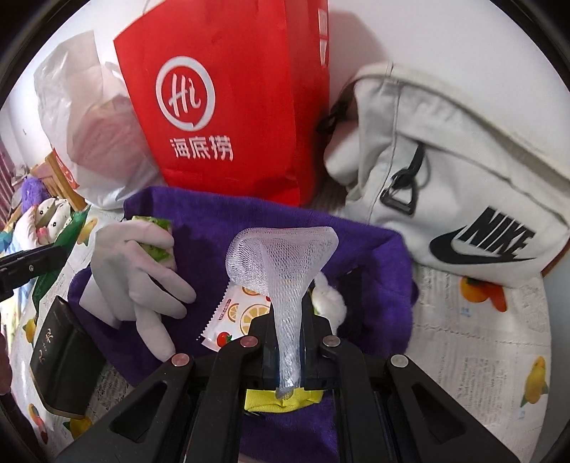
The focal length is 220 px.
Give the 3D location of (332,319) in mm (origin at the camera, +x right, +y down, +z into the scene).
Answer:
(31, 57, 152)

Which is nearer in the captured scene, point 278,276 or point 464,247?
point 278,276

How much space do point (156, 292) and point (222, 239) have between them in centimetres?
10.3

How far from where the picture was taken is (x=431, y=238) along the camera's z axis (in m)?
0.171

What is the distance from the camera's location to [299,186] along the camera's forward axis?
21.8 cm

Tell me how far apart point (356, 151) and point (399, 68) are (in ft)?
0.303

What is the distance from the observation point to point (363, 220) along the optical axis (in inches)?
8.04

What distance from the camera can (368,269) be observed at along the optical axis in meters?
0.182

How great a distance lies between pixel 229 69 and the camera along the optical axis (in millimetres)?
134

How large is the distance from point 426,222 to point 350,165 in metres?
0.089

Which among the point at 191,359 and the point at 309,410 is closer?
the point at 191,359

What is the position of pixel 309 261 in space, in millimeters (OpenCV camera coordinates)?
(10, 10, 108)

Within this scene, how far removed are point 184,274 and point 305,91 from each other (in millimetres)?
216

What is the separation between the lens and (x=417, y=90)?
0.117 meters

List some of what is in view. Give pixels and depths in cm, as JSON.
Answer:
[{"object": "purple towel", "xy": [221, 221], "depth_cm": 24.9}]

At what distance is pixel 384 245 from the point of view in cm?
18.4

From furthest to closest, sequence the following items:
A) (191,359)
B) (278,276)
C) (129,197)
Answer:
(129,197), (278,276), (191,359)

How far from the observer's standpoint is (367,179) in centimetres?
19.5
